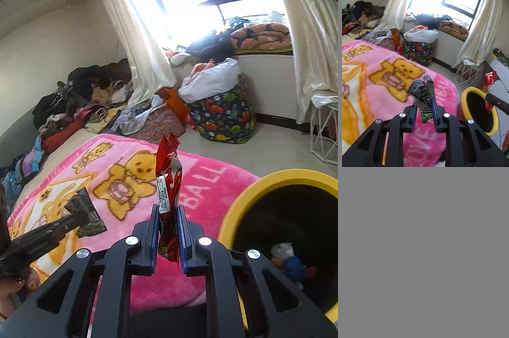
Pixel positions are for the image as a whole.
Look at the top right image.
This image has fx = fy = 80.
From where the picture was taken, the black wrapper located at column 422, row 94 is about 111 mm away.
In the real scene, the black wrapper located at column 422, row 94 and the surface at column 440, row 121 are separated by 48 mm, point to point.
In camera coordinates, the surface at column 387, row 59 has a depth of 313 mm.
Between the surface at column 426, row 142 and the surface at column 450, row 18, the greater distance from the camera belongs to the surface at column 450, row 18.
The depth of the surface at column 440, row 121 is 75 mm.
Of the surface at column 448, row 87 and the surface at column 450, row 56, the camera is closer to the surface at column 448, row 87.
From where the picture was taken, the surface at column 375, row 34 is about 896 mm away.
